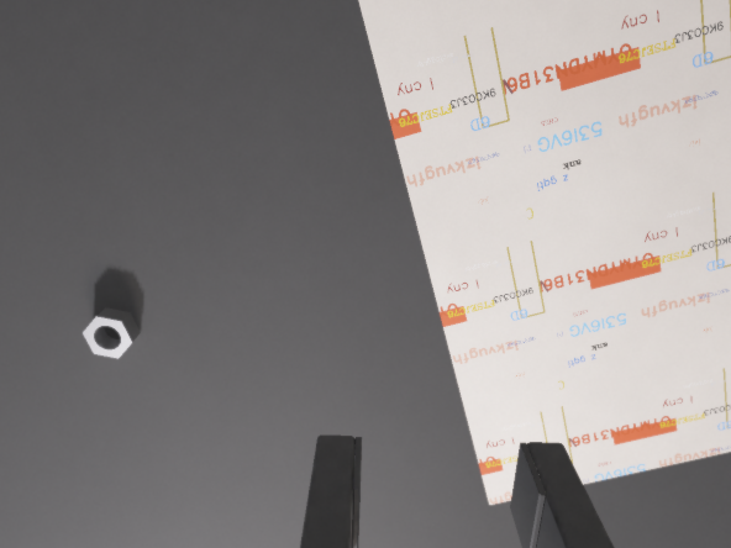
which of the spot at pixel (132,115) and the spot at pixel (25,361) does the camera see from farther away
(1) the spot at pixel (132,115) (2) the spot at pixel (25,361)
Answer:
2
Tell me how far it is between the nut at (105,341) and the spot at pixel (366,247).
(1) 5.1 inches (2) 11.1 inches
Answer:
1
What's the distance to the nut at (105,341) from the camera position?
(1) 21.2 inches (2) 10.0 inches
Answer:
2
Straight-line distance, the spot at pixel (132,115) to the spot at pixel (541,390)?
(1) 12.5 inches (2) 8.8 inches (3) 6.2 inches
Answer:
2
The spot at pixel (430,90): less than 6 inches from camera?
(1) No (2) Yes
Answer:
1
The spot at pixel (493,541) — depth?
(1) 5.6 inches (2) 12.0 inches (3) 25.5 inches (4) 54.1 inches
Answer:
2
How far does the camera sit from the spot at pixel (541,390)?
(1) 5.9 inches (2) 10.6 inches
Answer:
2
